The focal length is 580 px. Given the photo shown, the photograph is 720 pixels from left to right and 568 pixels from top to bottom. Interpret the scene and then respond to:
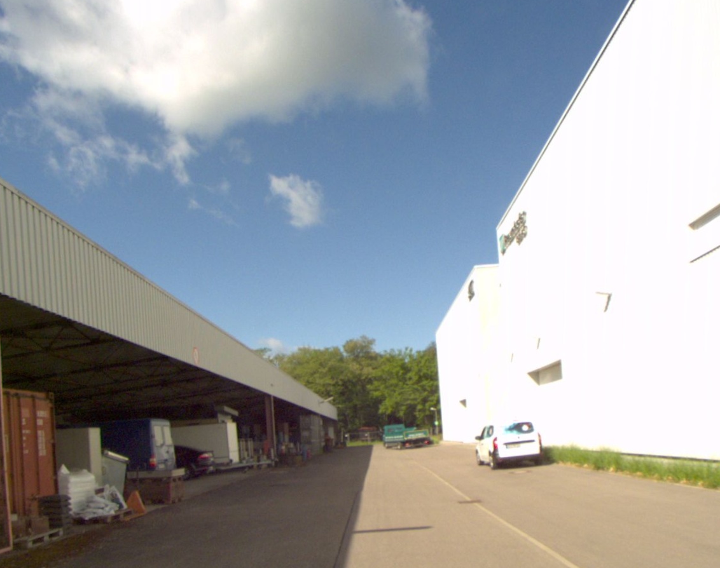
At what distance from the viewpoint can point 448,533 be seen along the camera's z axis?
9095mm

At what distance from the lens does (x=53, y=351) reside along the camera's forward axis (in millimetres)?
20042

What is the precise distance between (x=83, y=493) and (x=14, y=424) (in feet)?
7.31

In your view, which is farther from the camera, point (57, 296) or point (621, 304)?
point (621, 304)

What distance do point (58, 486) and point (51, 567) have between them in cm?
370

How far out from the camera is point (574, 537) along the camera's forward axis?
8.13 m

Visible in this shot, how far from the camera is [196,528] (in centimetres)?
1024

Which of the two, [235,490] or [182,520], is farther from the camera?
[235,490]

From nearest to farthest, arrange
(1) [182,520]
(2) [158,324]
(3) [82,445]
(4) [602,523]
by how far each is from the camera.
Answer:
1. (4) [602,523]
2. (1) [182,520]
3. (3) [82,445]
4. (2) [158,324]

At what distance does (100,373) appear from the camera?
930 inches

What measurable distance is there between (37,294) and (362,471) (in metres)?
17.5

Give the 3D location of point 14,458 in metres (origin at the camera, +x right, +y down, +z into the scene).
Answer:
(-5.98, 2.97, 9.62)

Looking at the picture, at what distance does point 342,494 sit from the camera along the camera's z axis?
49.4 ft

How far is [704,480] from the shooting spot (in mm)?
10863

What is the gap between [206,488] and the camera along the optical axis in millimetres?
18926

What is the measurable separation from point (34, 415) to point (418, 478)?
13301mm

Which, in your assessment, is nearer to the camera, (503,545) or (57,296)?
(503,545)

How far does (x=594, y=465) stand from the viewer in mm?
15890

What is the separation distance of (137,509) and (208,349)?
8169mm

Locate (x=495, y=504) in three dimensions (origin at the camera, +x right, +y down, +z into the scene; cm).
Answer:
(308, 489, 1227)

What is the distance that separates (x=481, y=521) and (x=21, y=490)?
27.3ft

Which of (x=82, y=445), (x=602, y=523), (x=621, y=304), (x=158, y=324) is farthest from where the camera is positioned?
(x=621, y=304)

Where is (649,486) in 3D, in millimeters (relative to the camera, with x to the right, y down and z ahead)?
(6747, 4621, 12681)
